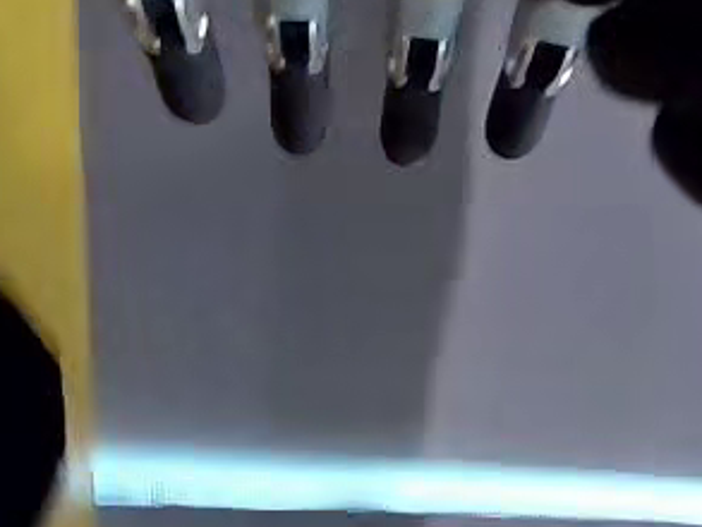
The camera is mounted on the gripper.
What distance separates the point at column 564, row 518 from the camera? 30.0 inches.
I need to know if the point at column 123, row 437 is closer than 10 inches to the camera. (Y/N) N.
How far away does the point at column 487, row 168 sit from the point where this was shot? 28.9 inches.
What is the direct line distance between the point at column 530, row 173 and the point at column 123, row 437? 19.1 inches.
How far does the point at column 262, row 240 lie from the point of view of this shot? 29.3 inches.
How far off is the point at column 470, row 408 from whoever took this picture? 29.5 inches.
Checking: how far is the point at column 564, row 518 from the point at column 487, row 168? 14.7 inches.
